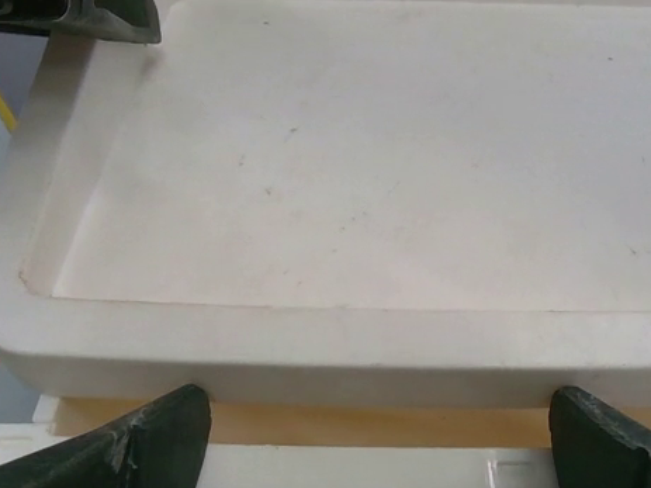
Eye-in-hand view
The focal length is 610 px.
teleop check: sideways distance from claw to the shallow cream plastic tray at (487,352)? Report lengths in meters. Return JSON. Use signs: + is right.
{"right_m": 0.026}
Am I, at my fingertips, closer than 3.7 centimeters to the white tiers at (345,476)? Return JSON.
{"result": true}
